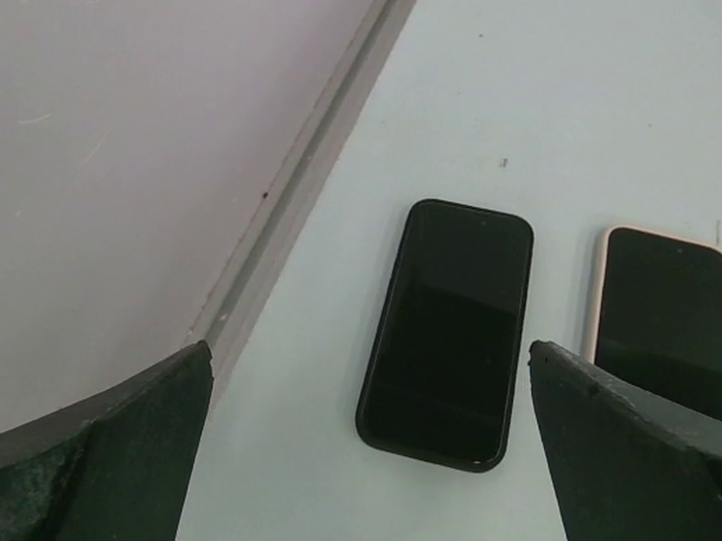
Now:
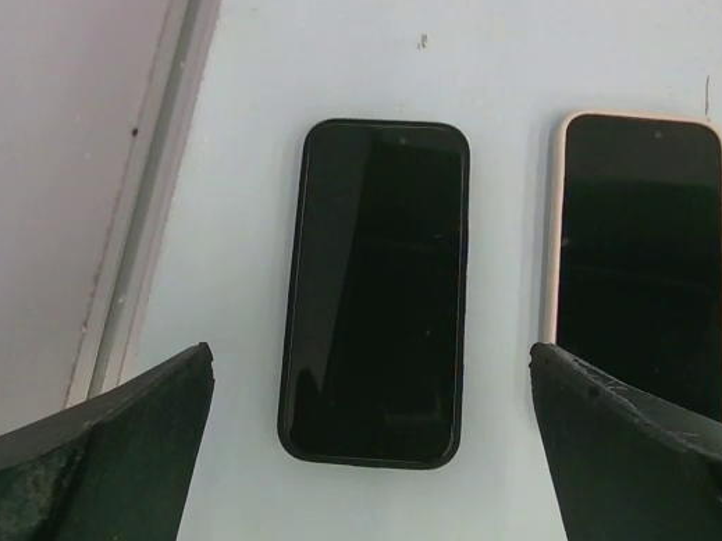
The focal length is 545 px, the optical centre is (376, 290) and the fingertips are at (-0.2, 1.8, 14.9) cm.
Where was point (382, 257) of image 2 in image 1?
[458, 300]
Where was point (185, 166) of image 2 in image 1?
[310, 220]
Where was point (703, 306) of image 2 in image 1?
[713, 383]
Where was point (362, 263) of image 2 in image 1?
[442, 302]
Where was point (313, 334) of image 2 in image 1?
[395, 349]
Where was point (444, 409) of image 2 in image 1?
[495, 423]
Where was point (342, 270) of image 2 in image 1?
[426, 305]
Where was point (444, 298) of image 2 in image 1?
[503, 338]
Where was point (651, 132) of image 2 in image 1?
[674, 248]
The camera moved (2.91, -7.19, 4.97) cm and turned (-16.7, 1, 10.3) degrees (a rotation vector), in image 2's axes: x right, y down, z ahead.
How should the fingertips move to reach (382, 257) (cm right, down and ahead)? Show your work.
Match in image 1: (458, 300)
Lens distortion: small
Corrected for the turn = (458, 300) rotated by (16.7, -1, -10.3) degrees = (437, 123)
Disparity in y = 123 - 257 = -134 px
Pixels from centre = 123 - 290 = -167 px
Depth = (focal length · move down - pixels from centre · move ahead) / disparity = (545 · (-7.19) - (-167) · 4.97) / (-134) = (-3918.55 - (-829.99)) / (-134) = -3088.56 / (-134) = 23.0 cm
Right of the camera = (x - centre x) · depth / focal length = (382 - 376) · 23.0 / 545 = 0.3 cm
Down from the camera = (y - centre y) · depth / focal length = (257 - 290) · 23.0 / 545 = -1.4 cm
From the fingertips = (right, down, depth) - fingertips = (0.3, -1.4, 23.0) - (-0.2, 1.8, 14.9) = (0.5, -3.2, 8.1) cm
Between the fingers? no
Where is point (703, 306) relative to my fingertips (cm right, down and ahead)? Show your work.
Match in image 1: (713, 383)
Lens distortion: small
Corrected for the turn = (713, 383) rotated by (16.7, -1, -10.3) degrees = (700, 163)
Disparity in y = 163 - 306 = -143 px
Pixels from centre = 163 - 290 = -127 px
Depth = (focal length · move down - pixels from centre · move ahead) / disparity = (545 · (-7.19) - (-127) · 4.97) / (-143) = (-3918.55 - (-631.19)) / (-143) = -3287.36 / (-143) = 23.0 cm
Right of the camera = (x - centre x) · depth / focal length = (703 - 376) · 23.0 / 545 = 13.8 cm
Down from the camera = (y - centre y) · depth / focal length = (306 - 290) · 23.0 / 545 = 0.7 cm
From the fingertips = (right, down, depth) - fingertips = (13.8, 0.7, 23.0) - (-0.2, 1.8, 14.9) = (14.0, -1.1, 8.1) cm
Between the fingers? no
